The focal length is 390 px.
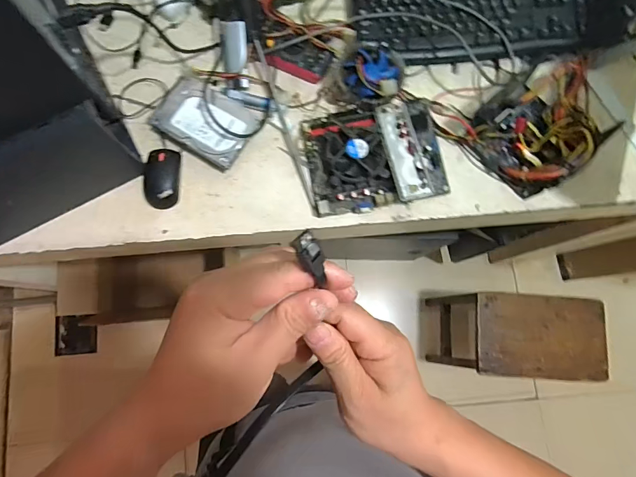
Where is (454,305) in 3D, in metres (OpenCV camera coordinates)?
(0.415, 0.206, 1.224)

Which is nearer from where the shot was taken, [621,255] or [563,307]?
[563,307]

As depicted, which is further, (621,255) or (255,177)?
(621,255)

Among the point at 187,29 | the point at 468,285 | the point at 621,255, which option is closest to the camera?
the point at 187,29

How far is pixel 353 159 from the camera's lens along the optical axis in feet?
1.976

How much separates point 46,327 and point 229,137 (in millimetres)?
1224

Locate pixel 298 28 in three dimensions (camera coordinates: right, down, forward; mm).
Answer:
(-33, -340, 631)

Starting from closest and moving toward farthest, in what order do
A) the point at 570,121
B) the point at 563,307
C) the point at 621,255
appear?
the point at 570,121
the point at 563,307
the point at 621,255

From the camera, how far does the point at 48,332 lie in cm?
135.9

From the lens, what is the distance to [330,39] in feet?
2.104

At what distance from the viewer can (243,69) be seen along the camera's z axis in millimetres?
633

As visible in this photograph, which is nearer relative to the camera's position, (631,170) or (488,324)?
(631,170)

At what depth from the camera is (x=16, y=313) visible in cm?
132.9

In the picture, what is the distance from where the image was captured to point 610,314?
1.484m

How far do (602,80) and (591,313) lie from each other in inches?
23.34

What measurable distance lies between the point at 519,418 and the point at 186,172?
1369 millimetres

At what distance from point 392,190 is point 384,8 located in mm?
302

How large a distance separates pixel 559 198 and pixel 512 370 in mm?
540

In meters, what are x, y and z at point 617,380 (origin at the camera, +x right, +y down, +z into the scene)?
(1.095, 0.522, 1.495)

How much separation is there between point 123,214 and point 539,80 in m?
0.705

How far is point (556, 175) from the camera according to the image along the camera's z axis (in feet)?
1.832

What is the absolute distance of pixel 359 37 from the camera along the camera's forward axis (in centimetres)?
64.1

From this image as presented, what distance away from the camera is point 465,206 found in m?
0.641
